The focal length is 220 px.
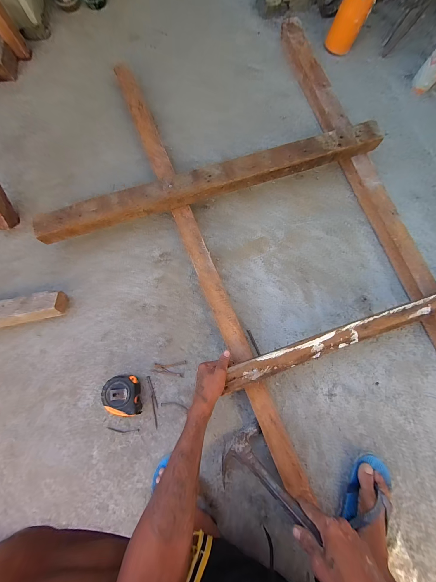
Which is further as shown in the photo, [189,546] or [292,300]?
[292,300]

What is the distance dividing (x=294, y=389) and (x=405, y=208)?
593 millimetres

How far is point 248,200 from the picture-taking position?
0.644m

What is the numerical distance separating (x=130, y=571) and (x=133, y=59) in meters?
1.221

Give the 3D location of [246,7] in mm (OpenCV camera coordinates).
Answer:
(101, -1015, 830)

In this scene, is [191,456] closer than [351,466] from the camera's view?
Yes

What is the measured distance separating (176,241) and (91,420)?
487 millimetres

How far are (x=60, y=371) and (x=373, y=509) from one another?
2.382 ft

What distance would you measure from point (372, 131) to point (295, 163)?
8.78 inches

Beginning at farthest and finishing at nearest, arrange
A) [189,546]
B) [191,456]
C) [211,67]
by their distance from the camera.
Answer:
[211,67]
[191,456]
[189,546]

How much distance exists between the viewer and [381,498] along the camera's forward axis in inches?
17.15

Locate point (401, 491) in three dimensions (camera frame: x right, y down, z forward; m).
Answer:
(0.400, 0.439, 0.481)

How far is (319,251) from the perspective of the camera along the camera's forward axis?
1.999 feet

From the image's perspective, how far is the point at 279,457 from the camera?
18.05 inches

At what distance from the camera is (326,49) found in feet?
2.502

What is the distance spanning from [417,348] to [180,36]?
123.0 cm

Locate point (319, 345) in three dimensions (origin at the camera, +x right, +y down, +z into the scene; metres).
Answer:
(0.213, 0.116, 0.471)

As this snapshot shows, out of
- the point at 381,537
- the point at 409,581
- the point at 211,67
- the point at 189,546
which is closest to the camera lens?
the point at 189,546

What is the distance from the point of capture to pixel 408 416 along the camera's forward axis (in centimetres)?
51.3

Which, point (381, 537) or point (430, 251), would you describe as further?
point (430, 251)

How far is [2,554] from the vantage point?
222 millimetres

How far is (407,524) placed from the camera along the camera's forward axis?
1.540 feet

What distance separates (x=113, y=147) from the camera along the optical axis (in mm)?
661
